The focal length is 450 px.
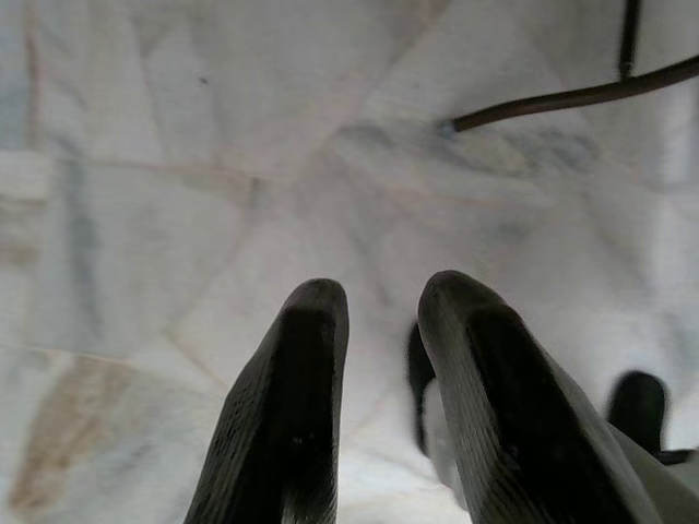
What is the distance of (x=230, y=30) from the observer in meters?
0.79

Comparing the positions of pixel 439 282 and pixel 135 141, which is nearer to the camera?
pixel 439 282

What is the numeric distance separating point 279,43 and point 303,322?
804mm

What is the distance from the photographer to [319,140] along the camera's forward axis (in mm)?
690

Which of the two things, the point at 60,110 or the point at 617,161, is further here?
the point at 60,110

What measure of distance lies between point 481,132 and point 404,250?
21.3 cm

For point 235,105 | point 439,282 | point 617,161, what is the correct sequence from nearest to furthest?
point 439,282, point 617,161, point 235,105

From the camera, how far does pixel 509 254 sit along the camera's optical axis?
2.125ft

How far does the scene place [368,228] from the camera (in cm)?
66.5

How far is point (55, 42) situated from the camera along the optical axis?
0.82m

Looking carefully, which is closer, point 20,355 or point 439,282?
point 439,282

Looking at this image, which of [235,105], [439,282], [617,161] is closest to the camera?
[439,282]

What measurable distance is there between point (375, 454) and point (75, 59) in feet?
2.83

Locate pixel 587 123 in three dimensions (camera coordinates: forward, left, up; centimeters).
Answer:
(66.0, -35.0, 20.2)

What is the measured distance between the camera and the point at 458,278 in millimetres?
93

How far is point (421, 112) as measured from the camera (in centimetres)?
68.0

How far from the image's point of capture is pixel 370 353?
653 mm

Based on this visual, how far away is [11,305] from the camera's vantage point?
2.459 feet

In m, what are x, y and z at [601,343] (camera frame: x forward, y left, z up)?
(0.635, -0.358, -0.122)

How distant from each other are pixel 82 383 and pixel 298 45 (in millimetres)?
657

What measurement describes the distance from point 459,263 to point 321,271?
20.4 centimetres

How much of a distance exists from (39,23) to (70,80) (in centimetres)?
12.6

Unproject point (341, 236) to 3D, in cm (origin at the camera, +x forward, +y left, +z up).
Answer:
(66.8, 1.7, 3.4)
